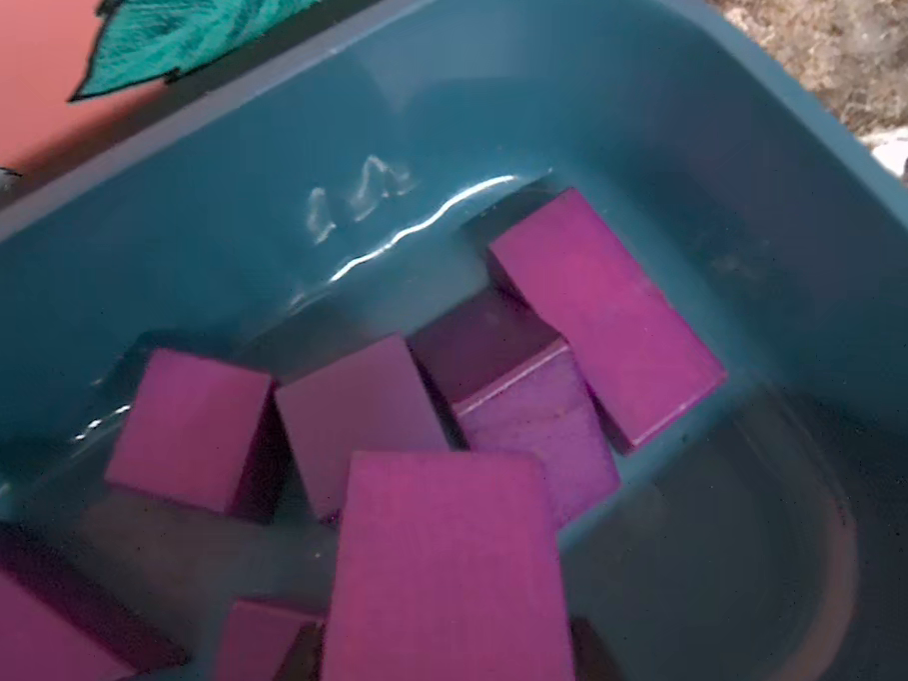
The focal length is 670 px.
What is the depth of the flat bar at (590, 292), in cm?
16.0
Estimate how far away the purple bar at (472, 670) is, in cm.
7.6
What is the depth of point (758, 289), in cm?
15.6
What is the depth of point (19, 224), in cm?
12.8
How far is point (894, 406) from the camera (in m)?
0.133
